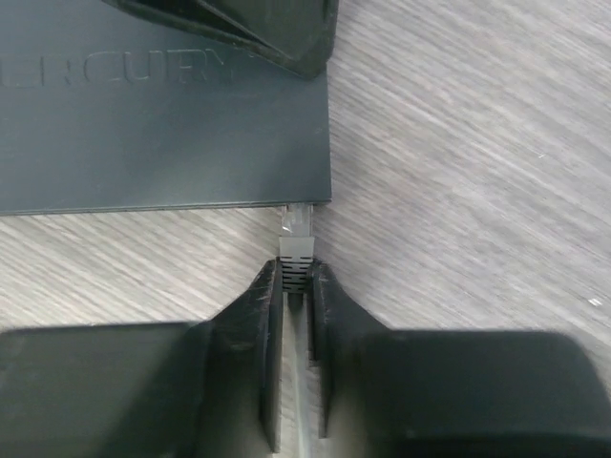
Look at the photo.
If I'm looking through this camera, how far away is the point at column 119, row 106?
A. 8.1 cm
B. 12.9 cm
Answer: B
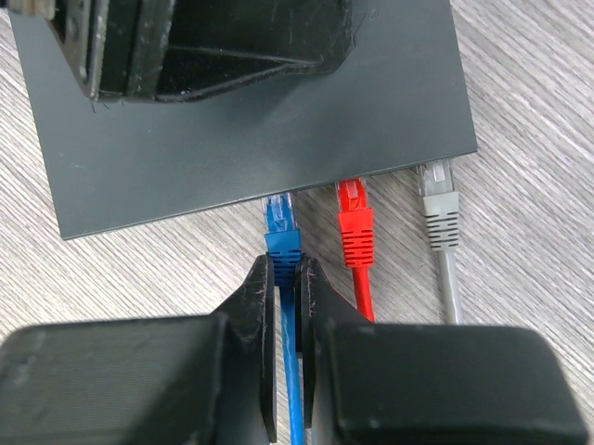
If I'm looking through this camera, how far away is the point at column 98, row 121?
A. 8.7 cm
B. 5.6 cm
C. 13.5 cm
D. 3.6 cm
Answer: C
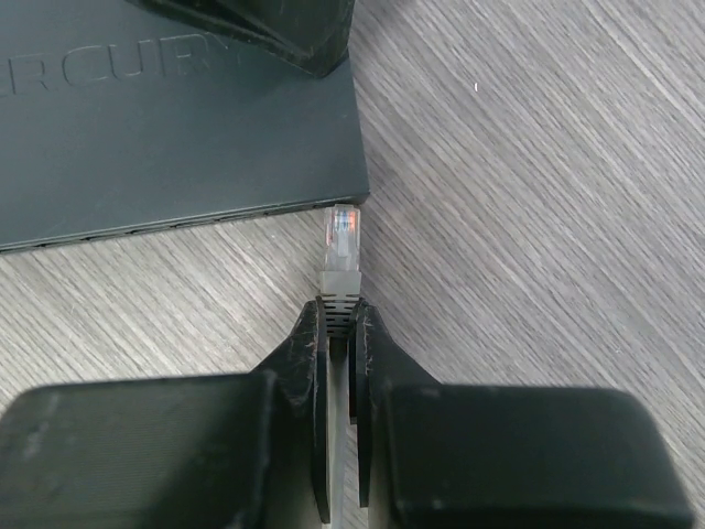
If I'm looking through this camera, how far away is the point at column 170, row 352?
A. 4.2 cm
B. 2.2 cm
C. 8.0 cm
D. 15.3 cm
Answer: D
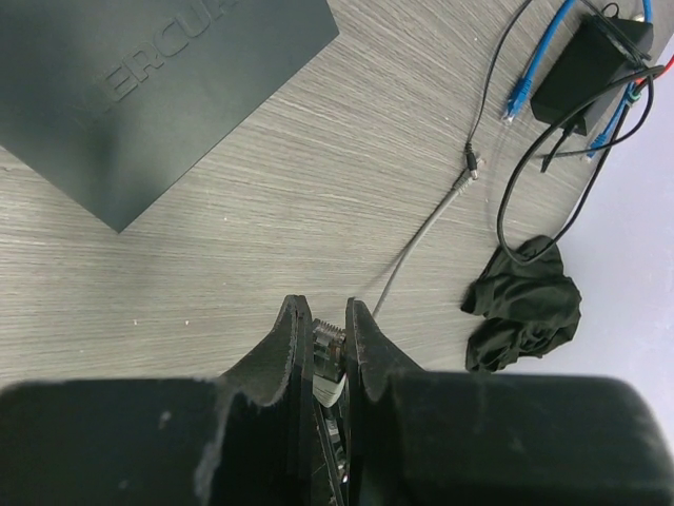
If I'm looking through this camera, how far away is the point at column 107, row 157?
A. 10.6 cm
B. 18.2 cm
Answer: B
